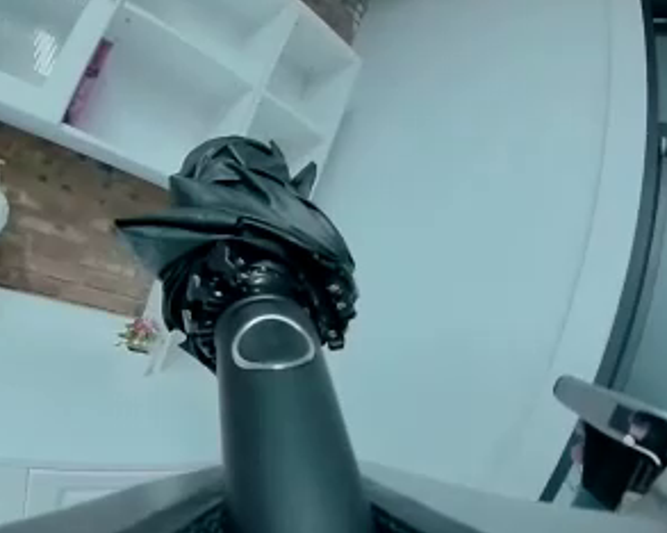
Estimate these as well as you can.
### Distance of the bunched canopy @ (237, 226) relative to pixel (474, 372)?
796 mm

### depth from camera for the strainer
I can't answer that: there isn't a strainer in the photo.

